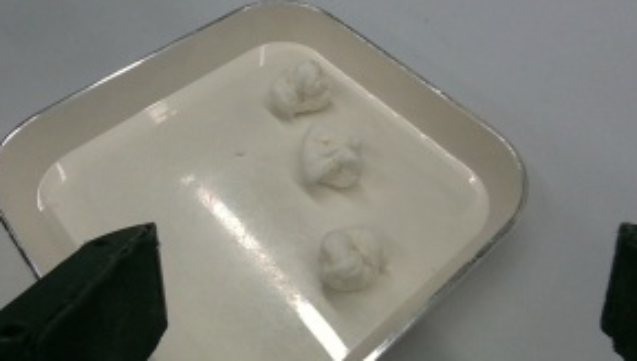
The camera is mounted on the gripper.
Prompt: What's nearer the camera in this picture, the spot at pixel (159, 23) or the spot at pixel (605, 210)?
Response: The spot at pixel (605, 210).

Prompt: How far does the tray at (488, 161) lie from the point of view of this shot? No need to be exact.
Response: Roughly 175 millimeters.

Prompt: What depth does the camera see the spot at pixel (433, 230) at? No need to be exact.
Response: Roughly 169 millimeters.

Prompt: the depth at the spot at pixel (452, 5)? No need to be exact.
Response: Roughly 248 millimeters.

Prompt: Tell me the distance between the camera and the spot at pixel (404, 100). No need to be exact.
Response: Roughly 197 millimeters.

Prompt: Checking: how far is the spot at pixel (316, 203) from my camera right now? No need to be exact.
Response: Roughly 177 millimeters.

Prompt: camera to the spot at pixel (170, 152) distance pls
No need to be exact.
Response: Roughly 194 millimeters.

Prompt: How far from the tray at (488, 161) is the spot at pixel (452, 5)? No need to be exact.
Response: Roughly 111 millimeters.

